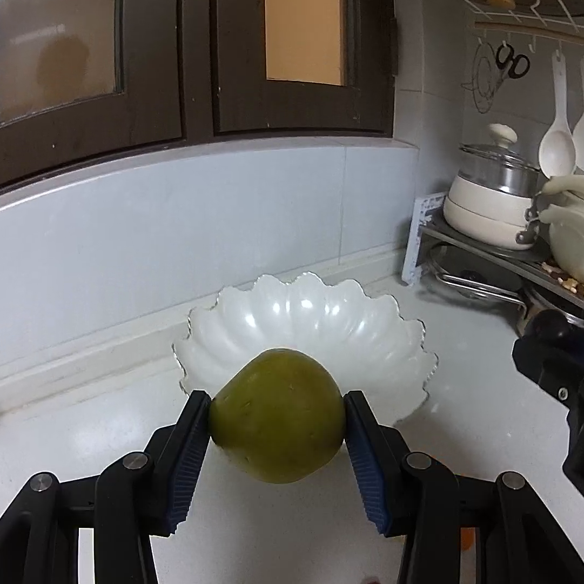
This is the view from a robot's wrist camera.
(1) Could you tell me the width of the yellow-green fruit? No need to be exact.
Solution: From the image, the width of the yellow-green fruit is estimated at 4 cm.
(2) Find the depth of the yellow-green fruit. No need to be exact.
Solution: Relative to the camera, the yellow-green fruit sits at a depth of 9 cm.
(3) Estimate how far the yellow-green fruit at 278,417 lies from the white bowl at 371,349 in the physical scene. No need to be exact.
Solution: The distance of the white bowl at 371,349 from the yellow-green fruit at 278,417 is about 34 cm.
